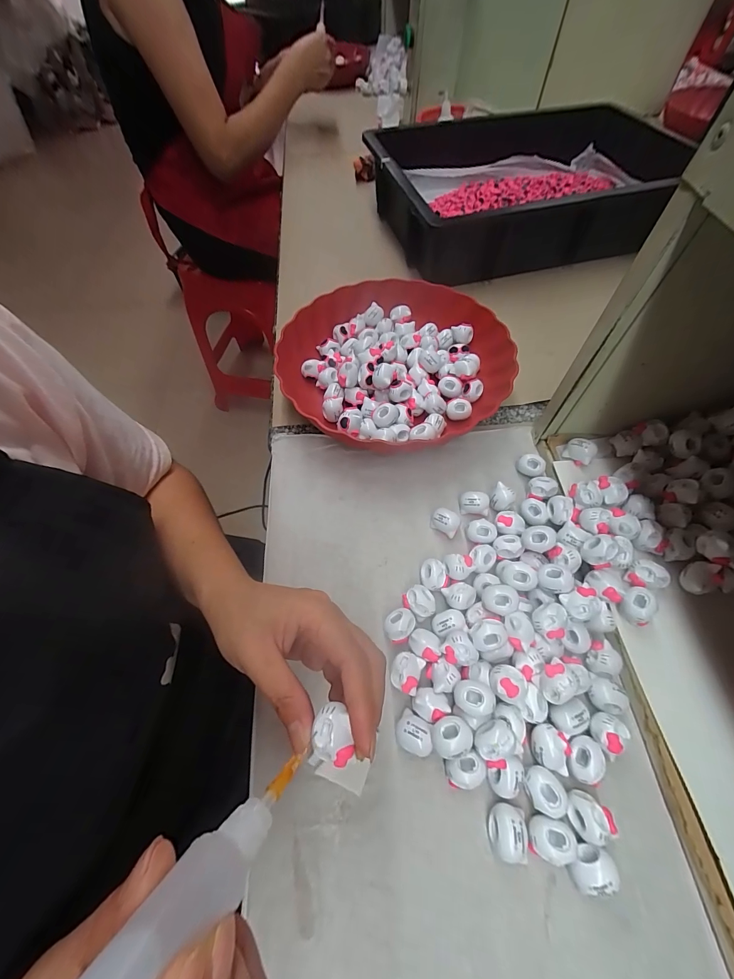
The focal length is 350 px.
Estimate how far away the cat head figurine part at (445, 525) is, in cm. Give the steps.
Opposite edges: (432, 513), (458, 529)
Physical span: about 2.7 cm
Apparent span = sqrt((458 - 432)^2 + (529 - 513)^2) = 31 px
Depth = focal length * physical span / apparent span = 350 * 2.7 / 31 = 30.5 cm
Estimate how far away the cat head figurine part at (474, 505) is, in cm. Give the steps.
Opposite edges: (458, 503), (489, 503)
Physical span: about 2.8 cm
Apparent span = 489 - 458 = 31 px
Depth = focal length * physical span / apparent span = 350 * 2.8 / 31 = 31.6 cm
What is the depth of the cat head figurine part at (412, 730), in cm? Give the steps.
Opposite edges: (410, 709), (410, 754)
Physical span: about 3.1 cm
Apparent span = 754 - 709 = 45 px
Depth = focal length * physical span / apparent span = 350 * 3.1 / 45 = 24.1 cm
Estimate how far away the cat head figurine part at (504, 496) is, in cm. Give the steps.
Opposite edges: (500, 481), (500, 511)
Physical span: about 2.8 cm
Apparent span = 511 - 481 = 30 px
Depth = focal length * physical span / apparent span = 350 * 2.8 / 30 = 32.7 cm
